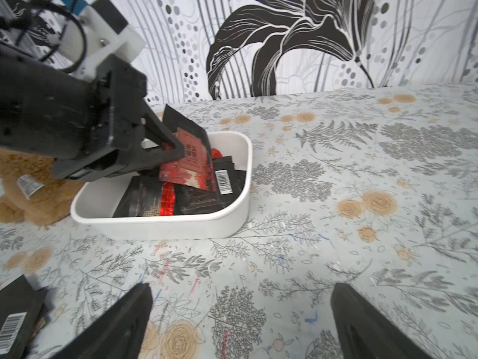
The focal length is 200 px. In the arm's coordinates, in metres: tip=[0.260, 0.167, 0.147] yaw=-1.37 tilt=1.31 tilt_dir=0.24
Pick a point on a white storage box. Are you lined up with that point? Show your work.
White storage box: pixel (175, 228)
Spot straight below the gripper: (268, 355)
Error right in the image: about -0.098 m
Error up in the image: about 0.106 m
Image right, in the arm's axes = (cos(yaw), sin(yaw)) = (cos(-1.37), sin(-1.37)) = (0.199, -0.980)
Image up, in the arm's axes = (-sin(yaw), cos(yaw)) = (0.980, 0.199)
Move = error right * image right + error up * image up = -0.098 * (0.199, -0.980) + 0.106 * (0.980, 0.199) = (0.084, 0.117) m
Goal = tip + move = (0.260, 0.167) + (0.084, 0.117) = (0.344, 0.284) m
Length of the move = sqrt(0.084^2 + 0.117^2) = 0.144 m
Lined up (within 0.02 m)? 0.144 >= 0.02, so no
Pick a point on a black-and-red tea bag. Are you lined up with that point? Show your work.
Black-and-red tea bag: pixel (188, 149)
Spot straight below the gripper: (268, 355)
Error right in the image: about -0.072 m
Error up in the image: about 0.168 m
Image right, in the arm's axes = (cos(yaw), sin(yaw)) = (cos(-1.37), sin(-1.37)) = (0.199, -0.980)
Image up, in the arm's axes = (-sin(yaw), cos(yaw)) = (0.980, 0.199)
Move = error right * image right + error up * image up = -0.072 * (0.199, -0.980) + 0.168 * (0.980, 0.199) = (0.150, 0.104) m
Goal = tip + move = (0.260, 0.167) + (0.150, 0.104) = (0.410, 0.271) m
Length of the move = sqrt(0.150^2 + 0.104^2) = 0.183 m
Lined up (within 0.02 m)? 0.183 >= 0.02, so no
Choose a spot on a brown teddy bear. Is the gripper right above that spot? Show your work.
Brown teddy bear: pixel (35, 199)
Spot straight below the gripper: (268, 355)
Error right in the image: about -0.315 m
Error up in the image: about 0.159 m
Image right, in the arm's axes = (cos(yaw), sin(yaw)) = (cos(-1.37), sin(-1.37)) = (0.199, -0.980)
Image up, in the arm's axes = (-sin(yaw), cos(yaw)) = (0.980, 0.199)
Move = error right * image right + error up * image up = -0.315 * (0.199, -0.980) + 0.159 * (0.980, 0.199) = (0.093, 0.340) m
Goal = tip + move = (0.260, 0.167) + (0.093, 0.340) = (0.353, 0.507) m
Length of the move = sqrt(0.093^2 + 0.340^2) = 0.352 m
Lined up (within 0.02 m)? 0.352 >= 0.02, so no
